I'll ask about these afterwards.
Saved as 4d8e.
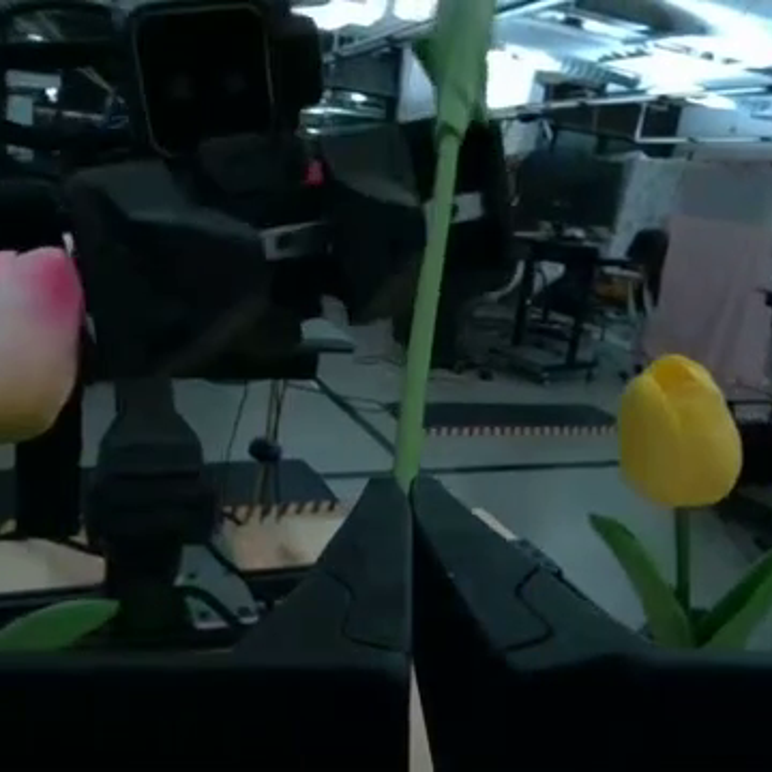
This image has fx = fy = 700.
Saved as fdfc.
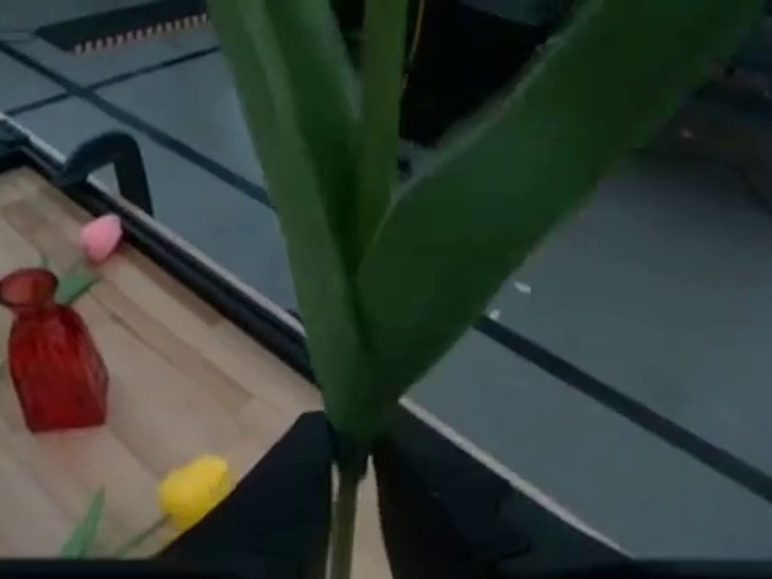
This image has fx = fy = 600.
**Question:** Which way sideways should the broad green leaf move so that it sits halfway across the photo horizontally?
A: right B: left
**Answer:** B

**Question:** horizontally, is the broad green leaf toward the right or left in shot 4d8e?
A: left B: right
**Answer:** B

